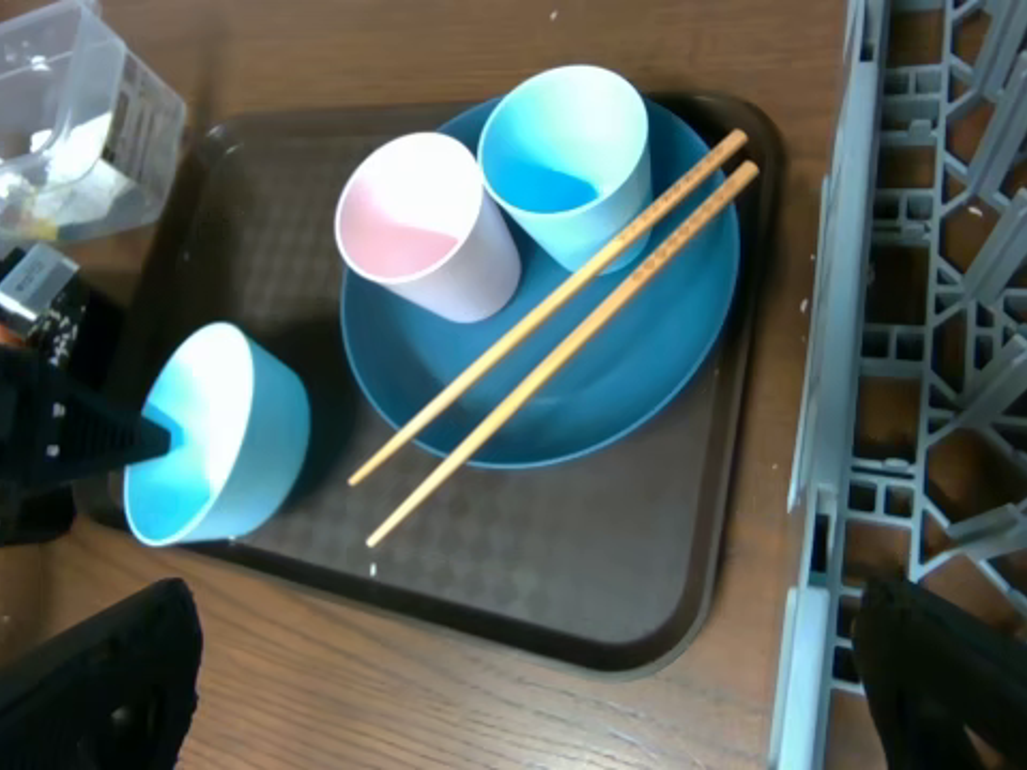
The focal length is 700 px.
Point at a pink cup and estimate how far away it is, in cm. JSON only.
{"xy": [424, 242], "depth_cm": 37.1}
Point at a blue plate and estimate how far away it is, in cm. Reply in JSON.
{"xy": [411, 349], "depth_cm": 38.2}
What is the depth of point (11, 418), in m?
0.32
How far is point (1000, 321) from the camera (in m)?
0.28
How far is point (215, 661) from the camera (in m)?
0.39
